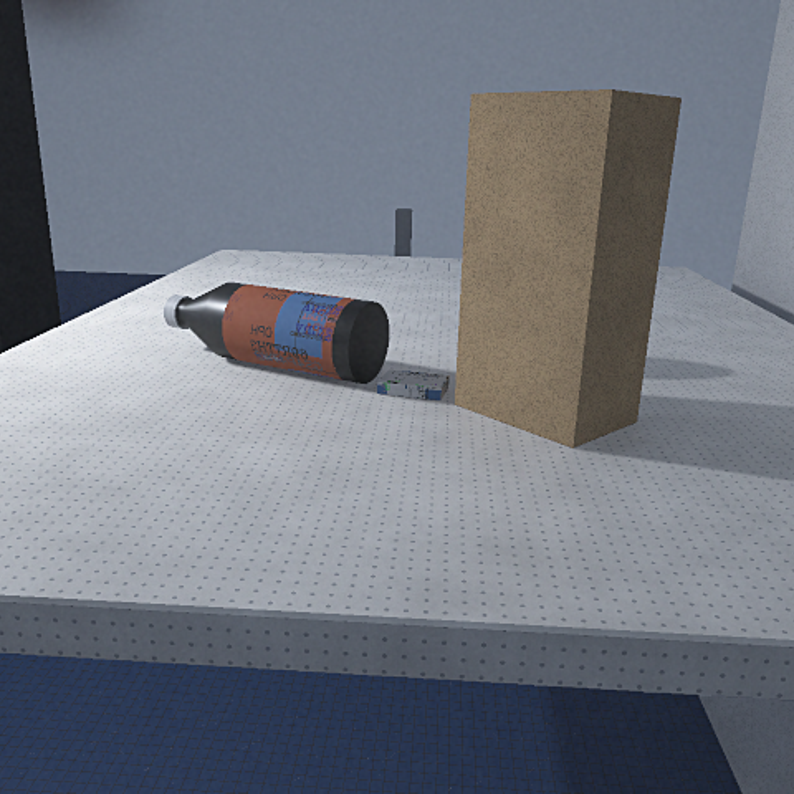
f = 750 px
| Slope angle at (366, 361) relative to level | 90 degrees |
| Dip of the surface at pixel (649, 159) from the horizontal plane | 90 degrees |
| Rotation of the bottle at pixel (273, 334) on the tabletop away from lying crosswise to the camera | 28 degrees |
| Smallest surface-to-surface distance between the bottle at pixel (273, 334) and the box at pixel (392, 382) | 1.3 centimeters |
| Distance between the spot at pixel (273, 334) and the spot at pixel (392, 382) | 10.6 centimeters |
